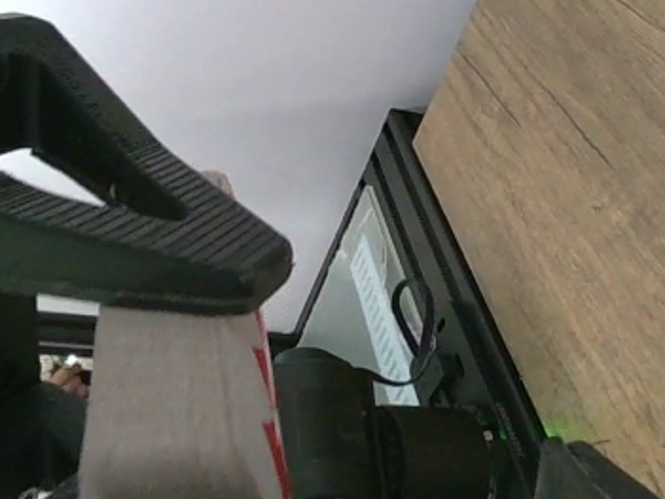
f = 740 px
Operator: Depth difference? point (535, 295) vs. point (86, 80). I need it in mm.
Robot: around 268 millimeters
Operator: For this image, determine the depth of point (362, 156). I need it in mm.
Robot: around 641 millimeters
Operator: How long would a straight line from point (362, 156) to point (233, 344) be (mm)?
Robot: around 560 millimeters
